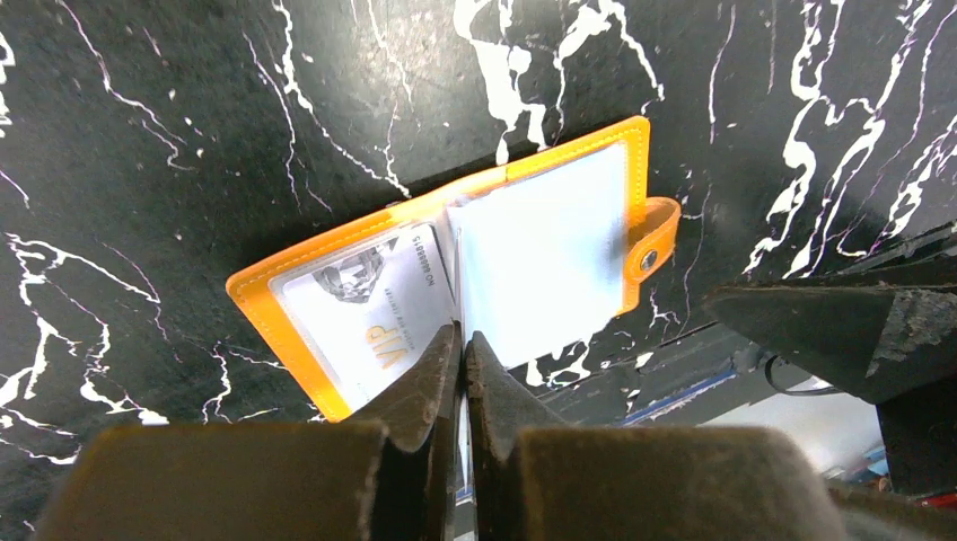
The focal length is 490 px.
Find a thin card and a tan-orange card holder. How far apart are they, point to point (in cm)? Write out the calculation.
Thin card: at (370, 307), depth: about 18.6 cm
Tan-orange card holder: at (427, 233), depth: about 17.7 cm
Offset across the image: about 3.5 cm
Depth offset = 18.6 - 17.7 = 0.9 cm
Total distance = sqrt(offset across the image^2 + depth offset^2) = sqrt(3.5^2 + 0.9^2) = 3.6 cm
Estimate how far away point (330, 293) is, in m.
0.176
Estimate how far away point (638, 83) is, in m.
0.177
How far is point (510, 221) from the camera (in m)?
0.187
